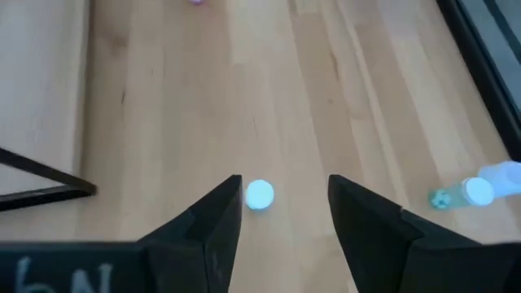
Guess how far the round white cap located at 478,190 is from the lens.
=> The round white cap located at 478,190 has a depth from the camera of 25.1 cm.
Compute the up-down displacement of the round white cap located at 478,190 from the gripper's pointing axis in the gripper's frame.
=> In the wrist camera image, the vertical offset of the round white cap located at 478,190 from the gripper's pointing line is 7.4 cm down.
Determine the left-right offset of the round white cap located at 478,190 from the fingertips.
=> Relative to the jaws, the side-to-side position of the round white cap located at 478,190 is 20.1 cm right.
